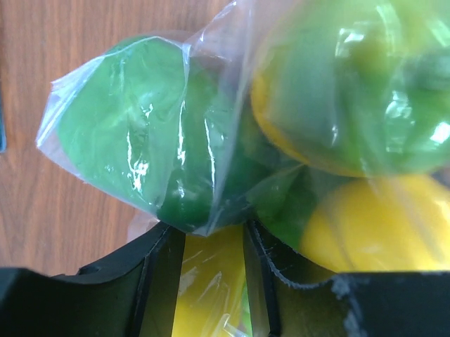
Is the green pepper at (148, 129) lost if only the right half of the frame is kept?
yes
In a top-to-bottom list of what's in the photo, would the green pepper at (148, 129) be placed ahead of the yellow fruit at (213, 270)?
yes
